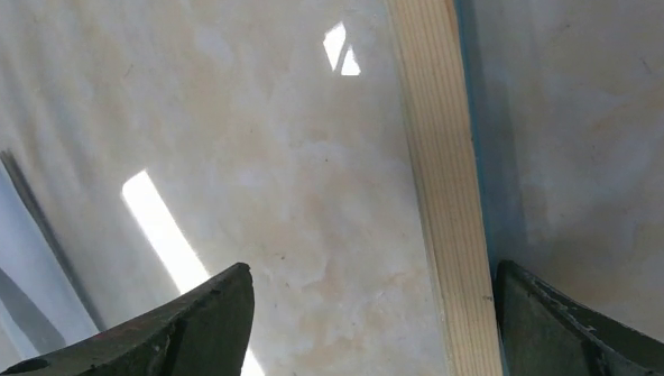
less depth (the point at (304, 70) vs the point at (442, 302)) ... the point at (442, 302)
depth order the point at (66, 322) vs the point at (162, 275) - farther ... the point at (66, 322)
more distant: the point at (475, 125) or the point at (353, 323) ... the point at (353, 323)
